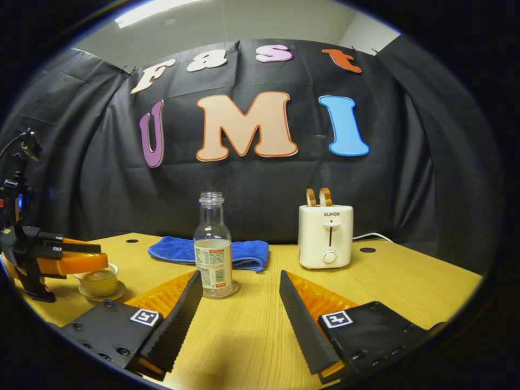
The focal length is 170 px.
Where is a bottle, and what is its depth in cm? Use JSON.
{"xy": [213, 254], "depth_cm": 24.3}
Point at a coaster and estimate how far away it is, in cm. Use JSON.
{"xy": [232, 289], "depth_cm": 27.5}
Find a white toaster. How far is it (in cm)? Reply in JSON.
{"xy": [325, 235], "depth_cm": 34.5}
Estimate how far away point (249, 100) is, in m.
0.600
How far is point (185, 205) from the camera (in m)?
0.681
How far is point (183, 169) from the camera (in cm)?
67.2
